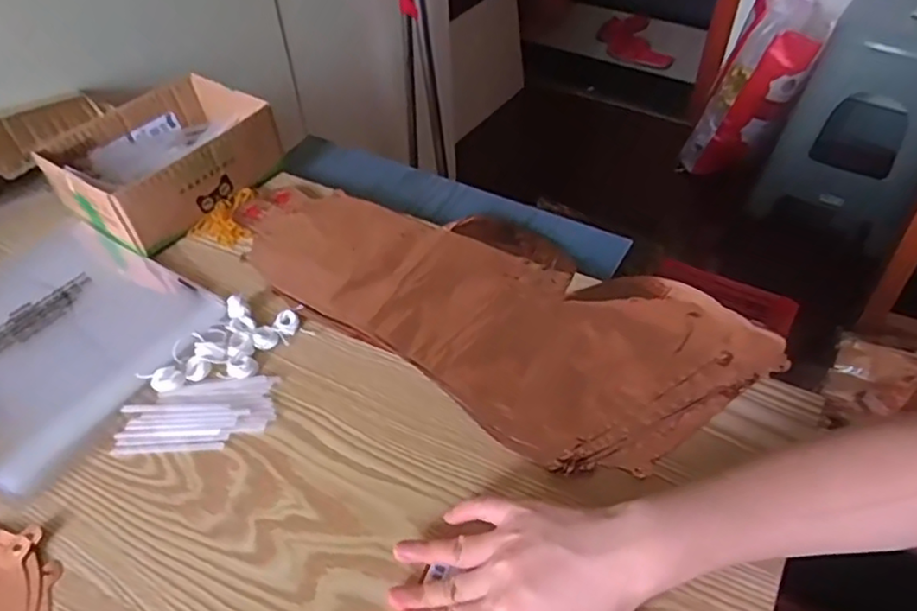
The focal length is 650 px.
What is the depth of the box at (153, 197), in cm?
63.3
